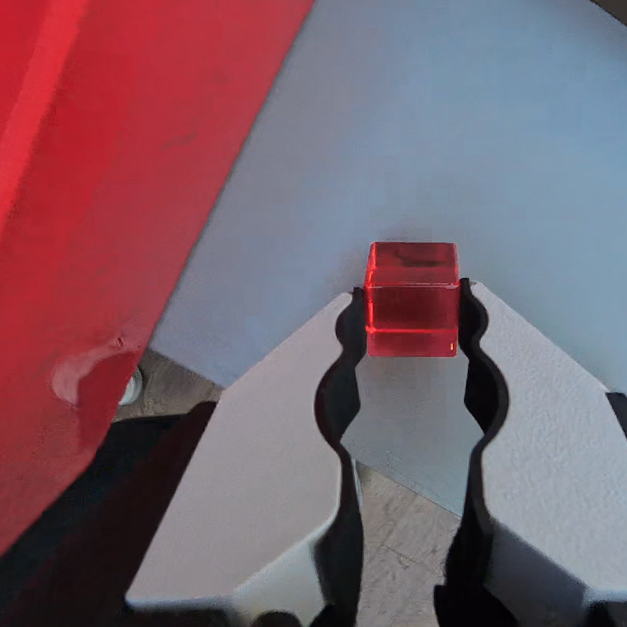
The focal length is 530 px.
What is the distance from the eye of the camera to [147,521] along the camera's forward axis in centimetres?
7.7

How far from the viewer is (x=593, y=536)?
0.204 feet

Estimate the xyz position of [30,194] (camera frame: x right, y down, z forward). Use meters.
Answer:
(-0.037, -0.016, 0.082)

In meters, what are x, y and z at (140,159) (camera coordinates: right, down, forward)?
(-0.030, -0.028, 0.108)

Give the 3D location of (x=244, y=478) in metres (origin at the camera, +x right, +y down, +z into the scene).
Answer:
(-0.009, 0.025, 0.081)

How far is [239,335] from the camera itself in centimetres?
18.3

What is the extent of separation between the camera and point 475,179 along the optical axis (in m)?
0.155

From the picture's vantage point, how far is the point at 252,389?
0.100 meters

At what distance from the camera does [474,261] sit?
0.526 feet

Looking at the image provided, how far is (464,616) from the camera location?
8.82 inches

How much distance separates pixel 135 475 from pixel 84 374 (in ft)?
0.198

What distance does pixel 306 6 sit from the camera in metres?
0.150

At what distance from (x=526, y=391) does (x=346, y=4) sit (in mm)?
123

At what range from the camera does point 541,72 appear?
0.144m
